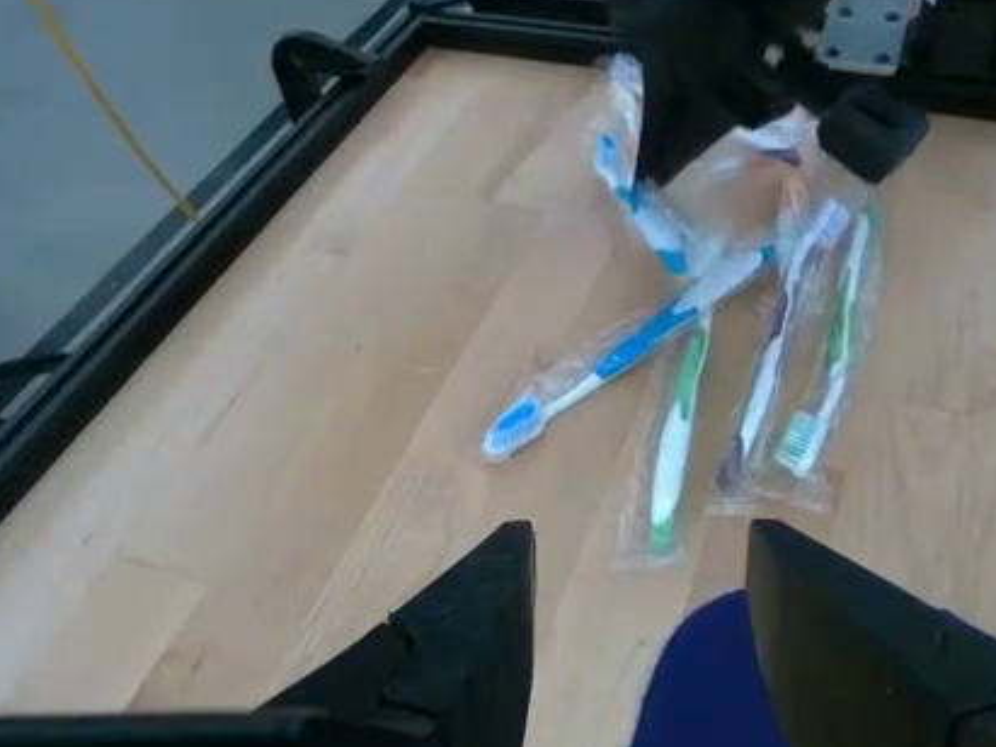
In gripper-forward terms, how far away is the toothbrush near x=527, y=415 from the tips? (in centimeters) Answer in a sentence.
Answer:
Moving straight along its axis, the tool tip reaches the level of the toothbrush near x=527, y=415 after 23.6 cm.
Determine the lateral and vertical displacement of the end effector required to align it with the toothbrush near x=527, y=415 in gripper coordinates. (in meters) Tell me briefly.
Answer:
Shift 0.027 m to the left and 0.068 m down.
